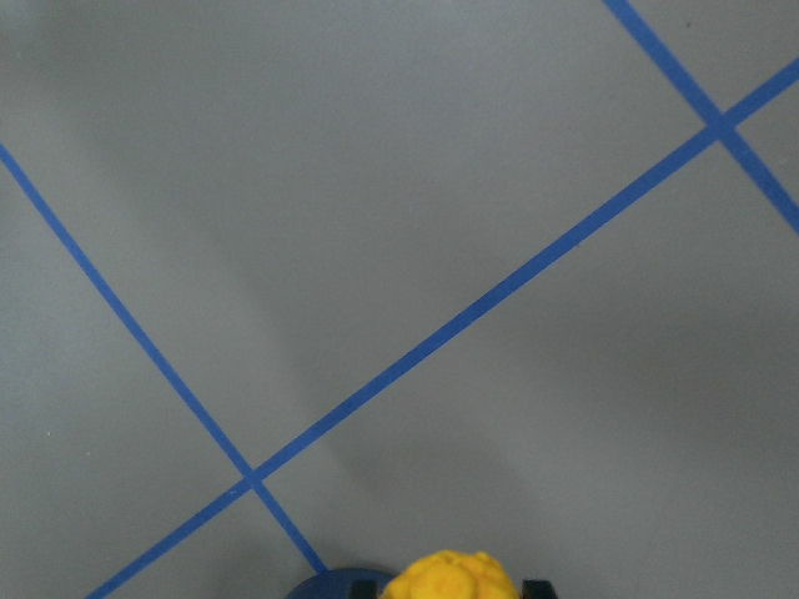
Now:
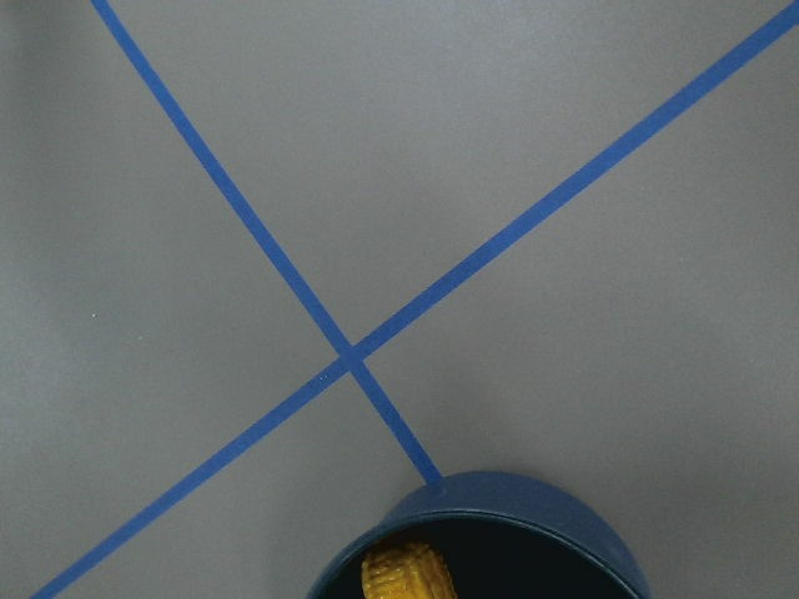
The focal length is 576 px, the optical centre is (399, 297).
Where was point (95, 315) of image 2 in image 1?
[49, 434]
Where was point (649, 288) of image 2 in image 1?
[470, 440]
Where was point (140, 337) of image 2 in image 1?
[88, 453]
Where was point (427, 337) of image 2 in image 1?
[309, 466]
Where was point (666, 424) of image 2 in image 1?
[483, 538]
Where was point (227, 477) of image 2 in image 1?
[168, 561]
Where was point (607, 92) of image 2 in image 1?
[435, 286]
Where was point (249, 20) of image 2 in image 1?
[147, 199]
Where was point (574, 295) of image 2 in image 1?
[416, 441]
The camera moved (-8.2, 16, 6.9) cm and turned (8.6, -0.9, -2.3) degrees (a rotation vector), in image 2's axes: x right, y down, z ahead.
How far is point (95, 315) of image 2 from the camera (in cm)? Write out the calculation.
Match in image 1: (49, 434)
Lens distortion: small
Corrected for the turn = (49, 434) rotated by (-8.6, 0.9, 2.3) degrees = (38, 513)
Disparity in y = 513 − 315 = 198 px
Pixels from centre = 513 − 297 = 216 px
Depth = (focal length × move down − pixels from centre × move ahead) ÷ disparity = (576 × 16 − 216 × 6.9) ÷ 198 = (9216 − 1490.4) ÷ 198 = 7725.6 ÷ 198 = 39.0 cm
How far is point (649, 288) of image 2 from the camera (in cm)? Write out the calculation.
Match in image 1: (470, 440)
Lens distortion: small
Corrected for the turn = (470, 440) rotated by (-8.6, 0.9, 2.3) degrees = (475, 540)
Disparity in y = 540 − 288 = 252 px
Pixels from centre = 540 − 297 = 243 px
Depth = (focal length × move down − pixels from centre × move ahead) ÷ disparity = (576 × 16 − 243 × 6.9) ÷ 252 = (9216 − 1676.7) ÷ 252 = 7539.3 ÷ 252 = 29.9 cm
